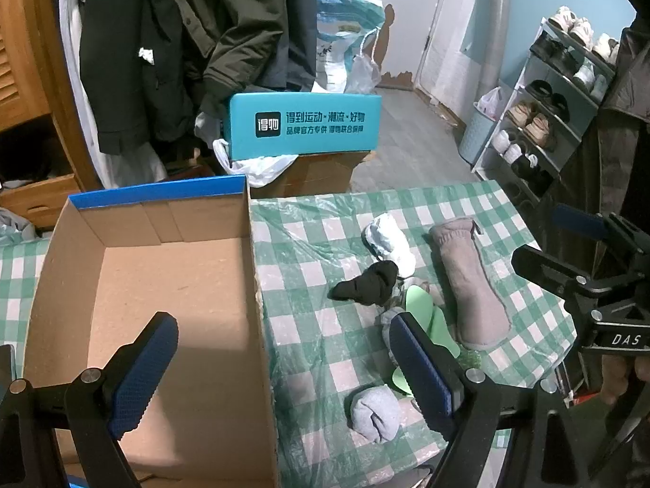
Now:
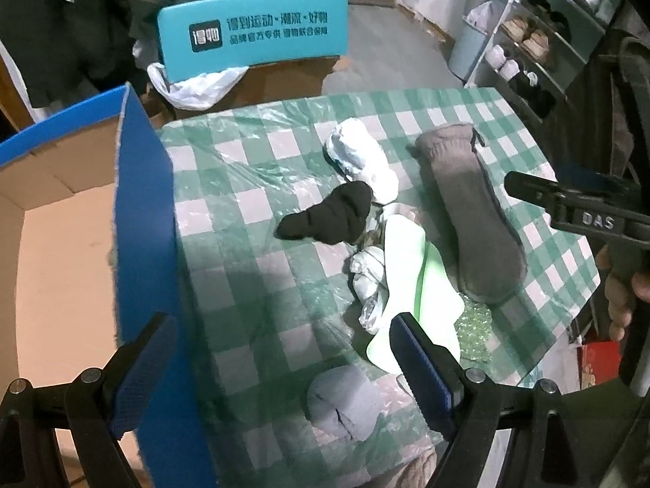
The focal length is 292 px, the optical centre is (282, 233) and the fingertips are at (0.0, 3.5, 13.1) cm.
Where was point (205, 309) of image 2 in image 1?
[280, 344]
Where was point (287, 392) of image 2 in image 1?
[335, 406]
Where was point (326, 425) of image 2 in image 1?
[363, 428]
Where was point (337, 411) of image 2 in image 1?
[372, 416]
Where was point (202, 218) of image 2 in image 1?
[277, 280]
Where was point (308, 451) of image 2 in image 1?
[348, 452]
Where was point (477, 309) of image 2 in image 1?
[470, 354]
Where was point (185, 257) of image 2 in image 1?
[265, 306]
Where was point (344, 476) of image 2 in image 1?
[374, 472]
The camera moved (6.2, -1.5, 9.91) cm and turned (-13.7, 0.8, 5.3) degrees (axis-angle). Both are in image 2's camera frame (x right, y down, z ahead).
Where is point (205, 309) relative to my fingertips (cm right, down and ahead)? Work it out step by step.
In image 1: (280, 344)
Lens distortion: small
Corrected for the turn = (280, 344) rotated by (13.7, -0.8, -5.3) degrees = (283, 269)
Shift in x = 283 − 205 = 78 px
Pixels from centre = 283 − 282 = 1 px
Depth = (focal length × move right − pixels from centre × move ahead) / shift = (292 × 6.2 − 1 × 9.91) / 78 = (1810.4 − 9.91) / 78 = 1800.49 / 78 = 23.1 cm
Right of the camera ≈ -6.3 cm
Down from the camera ≈ 6.2 cm
From the fingertips = (right, down, depth) − fingertips = (-6.3, 6.2, 23.1) − (0.0, 3.5, 13.1) = (-6.3, 2.7, 10.0) cm
Between the fingers? no
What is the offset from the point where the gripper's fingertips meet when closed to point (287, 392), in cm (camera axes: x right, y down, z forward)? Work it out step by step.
In image 1: (335, 406)
Lens distortion: too large to triangulate
Estimated depth ≈ 20.8 cm
Right of the camera ≈ 0.4 cm
Down from the camera ≈ 12.6 cm
From the fingertips = (right, down, depth) − fingertips = (0.4, 12.6, 20.8) − (0.0, 3.5, 13.1) = (0.4, 9.1, 7.7) cm
Between the fingers? no
